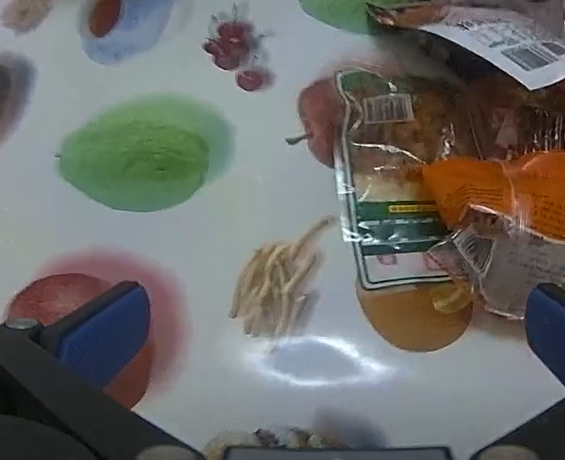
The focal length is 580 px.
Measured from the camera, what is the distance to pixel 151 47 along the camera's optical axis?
39.6 cm

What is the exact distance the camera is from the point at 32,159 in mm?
340

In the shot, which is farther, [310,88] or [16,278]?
[310,88]

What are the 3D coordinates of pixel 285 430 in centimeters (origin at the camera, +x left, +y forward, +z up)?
(0.0, 27.7, -9.9)

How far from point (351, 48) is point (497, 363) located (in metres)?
0.246

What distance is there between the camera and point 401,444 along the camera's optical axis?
276 mm

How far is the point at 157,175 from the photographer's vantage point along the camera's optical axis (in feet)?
1.123

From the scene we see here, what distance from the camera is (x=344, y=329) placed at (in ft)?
0.996

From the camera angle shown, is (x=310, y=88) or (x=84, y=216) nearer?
(x=84, y=216)

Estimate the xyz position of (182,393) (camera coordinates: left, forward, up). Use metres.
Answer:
(0.051, 0.281, -0.082)

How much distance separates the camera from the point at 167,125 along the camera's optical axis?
14.28 inches

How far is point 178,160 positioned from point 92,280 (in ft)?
0.304

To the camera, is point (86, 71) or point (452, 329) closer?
point (452, 329)

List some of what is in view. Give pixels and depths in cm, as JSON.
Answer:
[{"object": "orange packet", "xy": [502, 185], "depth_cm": 30.8}]

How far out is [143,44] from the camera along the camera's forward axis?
15.66 inches

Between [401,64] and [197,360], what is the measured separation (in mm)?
258

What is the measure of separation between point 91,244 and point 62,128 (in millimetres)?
89

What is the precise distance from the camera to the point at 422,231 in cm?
33.6
